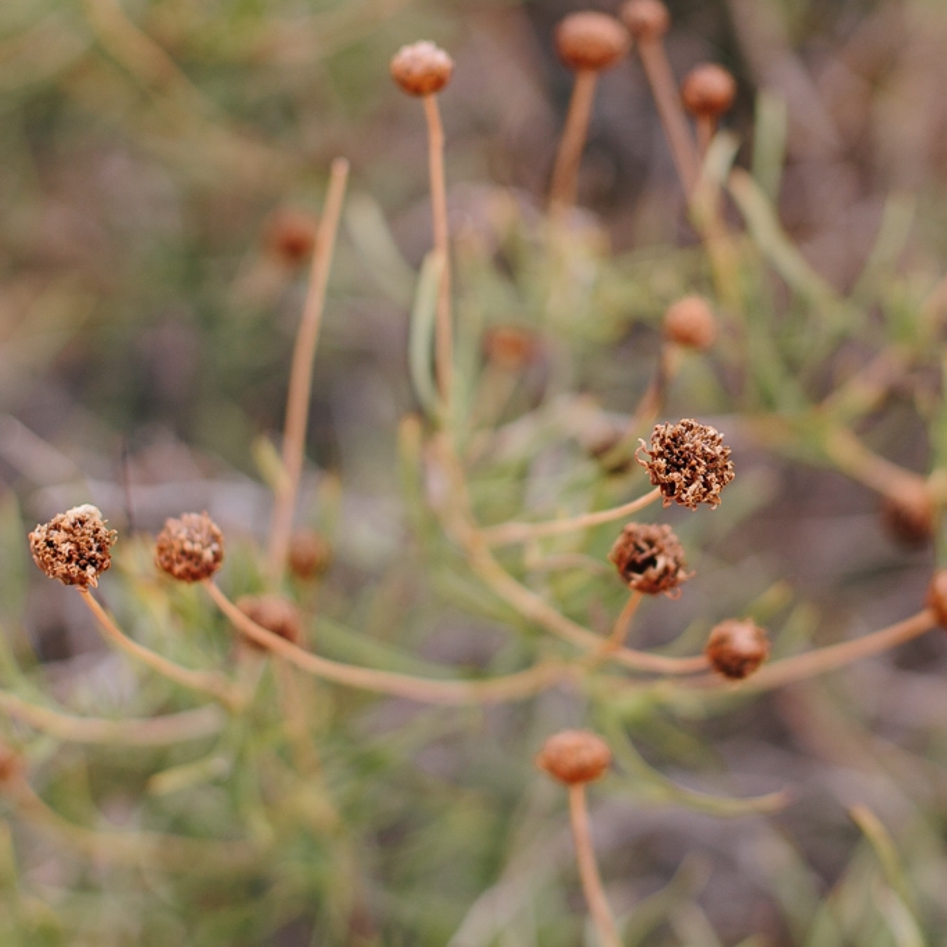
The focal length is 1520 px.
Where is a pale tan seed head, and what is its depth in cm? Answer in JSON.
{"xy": [74, 546], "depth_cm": 14.6}
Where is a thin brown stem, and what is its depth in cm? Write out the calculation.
Position in the image: (302, 370)
Opposite edges: (273, 578), (340, 158)
Apparent span = √((340 - 273)² + (578 - 158)²) = 425 px
Physical span ≈ 5.4 cm
Distance = focal length × physical span / apparent span = 1520 × 5.4 / 425 = 19.3 cm
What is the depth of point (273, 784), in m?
0.22
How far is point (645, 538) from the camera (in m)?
0.16
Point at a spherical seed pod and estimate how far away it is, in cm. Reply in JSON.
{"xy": [687, 463], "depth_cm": 14.1}
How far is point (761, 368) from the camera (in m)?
0.23
